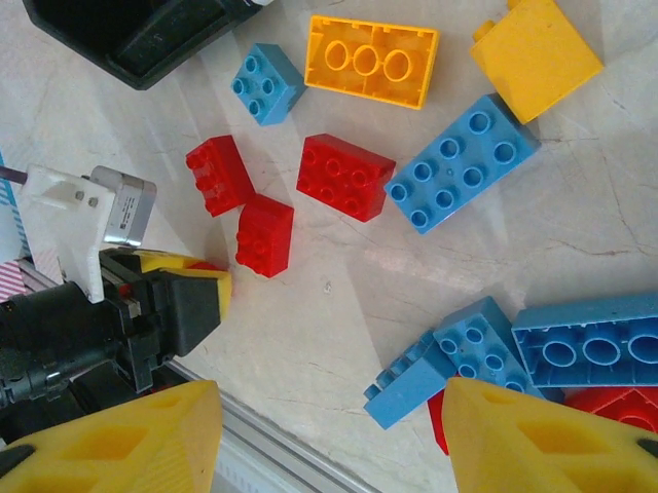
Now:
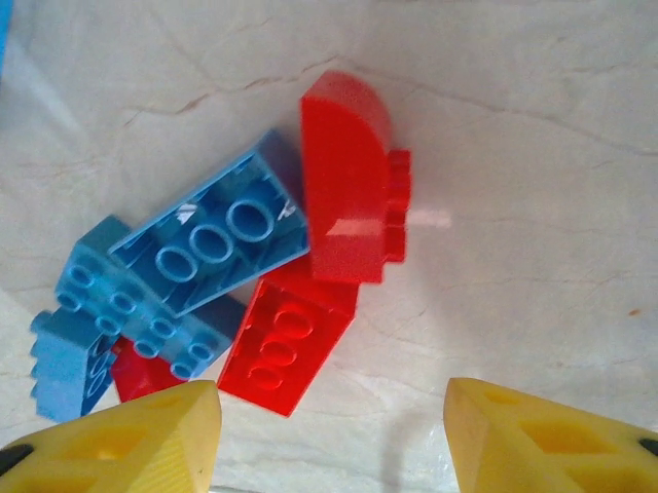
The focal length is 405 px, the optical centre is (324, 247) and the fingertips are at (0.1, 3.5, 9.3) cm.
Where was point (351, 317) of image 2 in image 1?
out of view
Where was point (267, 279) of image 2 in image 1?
[638, 390]
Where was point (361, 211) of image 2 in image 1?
out of view
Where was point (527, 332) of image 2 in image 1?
out of view
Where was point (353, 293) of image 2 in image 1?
out of view
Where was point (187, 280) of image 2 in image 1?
[561, 366]
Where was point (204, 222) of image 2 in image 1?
[604, 336]
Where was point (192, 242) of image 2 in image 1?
[584, 345]
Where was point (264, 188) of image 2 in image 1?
out of view
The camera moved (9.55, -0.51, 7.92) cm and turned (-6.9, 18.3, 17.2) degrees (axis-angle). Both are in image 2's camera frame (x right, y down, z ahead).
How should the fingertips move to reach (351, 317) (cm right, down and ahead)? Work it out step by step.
Same point in image 1: out of view, so can't triangulate
Depth by eye ≈ 12.5 cm
Right of the camera = (x − centre x) × depth / focal length = (351 − 324) × 12.5 / 405 = 0.8 cm
Down from the camera = (y − centre y) × depth / focal length = (317 − 247) × 12.5 / 405 = 2.2 cm
From the fingertips = (right, down, depth) − fingertips = (0.8, 2.2, 12.5) − (0.1, 3.5, 9.3) = (0.7, -1.3, 3.2) cm
Would the fingertips close on that exact spot? no
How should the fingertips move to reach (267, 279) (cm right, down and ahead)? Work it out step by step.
Same point in image 1: (638, 390)
Lens distortion: small
With the camera's turn undone = (638, 390) rotated by (6.9, -18.3, -17.2) degrees = (480, 256)
Shift in x = 480 − 267 = 213 px
Pixels from centre = 480 − 324 = 156 px
Depth = (focal length × move right − pixels from centre × move ahead) / shift = (405 × 9.55 − 156 × 7.92) / 213 = (3867.75 − 1235.52) / 213 = 2632.23 / 213 = 12.4 cm
Right of the camera = (x − centre x) × depth / focal length = (267 − 324) × 12.4 / 405 = -1.7 cm
Down from the camera = (y − centre y) × depth / focal length = (279 − 247) × 12.4 / 405 = 1.0 cm
From the fingertips = (right, down, depth) − fingertips = (-1.7, 1.0, 12.4) − (0.1, 3.5, 9.3) = (-1.8, -2.5, 3.1) cm
Would the fingertips close on that exact spot? no
